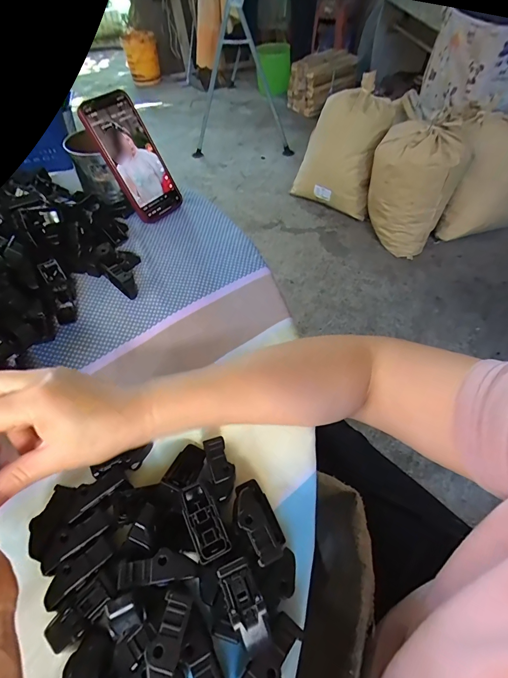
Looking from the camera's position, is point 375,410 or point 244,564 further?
point 375,410

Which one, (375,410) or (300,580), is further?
(375,410)

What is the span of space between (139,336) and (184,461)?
0.160 m

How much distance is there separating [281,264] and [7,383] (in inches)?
59.72

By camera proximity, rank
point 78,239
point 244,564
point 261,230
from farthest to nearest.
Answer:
point 261,230 → point 78,239 → point 244,564

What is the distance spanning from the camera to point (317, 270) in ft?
5.425

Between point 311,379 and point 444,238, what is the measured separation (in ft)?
6.068

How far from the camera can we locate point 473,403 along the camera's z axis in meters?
0.240

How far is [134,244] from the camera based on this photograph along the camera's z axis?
0.497 metres

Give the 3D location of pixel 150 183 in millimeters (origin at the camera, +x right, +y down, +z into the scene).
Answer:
(-150, -225, 523)

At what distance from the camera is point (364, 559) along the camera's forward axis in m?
0.408

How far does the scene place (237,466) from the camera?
308 millimetres

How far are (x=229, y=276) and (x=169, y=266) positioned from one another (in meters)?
0.082

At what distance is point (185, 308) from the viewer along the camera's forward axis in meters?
0.415

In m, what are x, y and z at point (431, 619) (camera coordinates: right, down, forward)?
(0.119, 0.188, 0.242)

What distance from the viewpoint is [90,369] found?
1.211ft

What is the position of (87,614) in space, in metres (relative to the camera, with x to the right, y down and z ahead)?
(-0.107, 0.177, 0.232)

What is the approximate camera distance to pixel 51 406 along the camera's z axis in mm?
232

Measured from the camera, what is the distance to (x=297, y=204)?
6.717ft

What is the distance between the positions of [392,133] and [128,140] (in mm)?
1509

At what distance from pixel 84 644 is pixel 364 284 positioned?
5.038ft

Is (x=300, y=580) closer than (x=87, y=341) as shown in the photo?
Yes

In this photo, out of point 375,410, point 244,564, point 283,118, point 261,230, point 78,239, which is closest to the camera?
point 244,564
